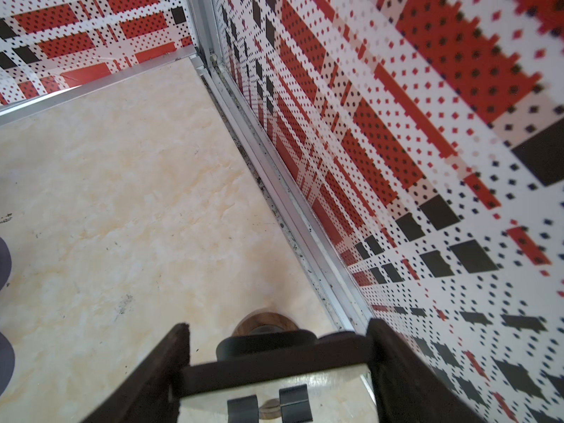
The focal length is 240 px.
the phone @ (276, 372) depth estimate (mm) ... 72
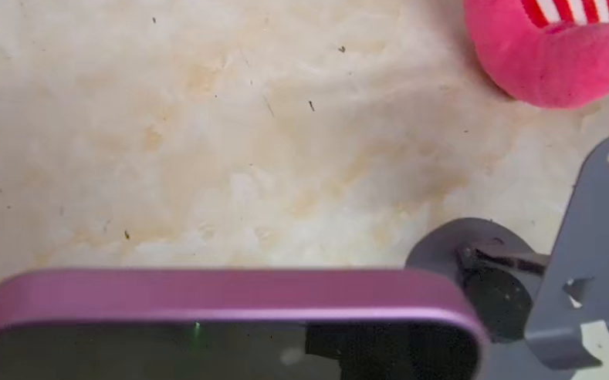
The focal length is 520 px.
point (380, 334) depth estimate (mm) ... 75
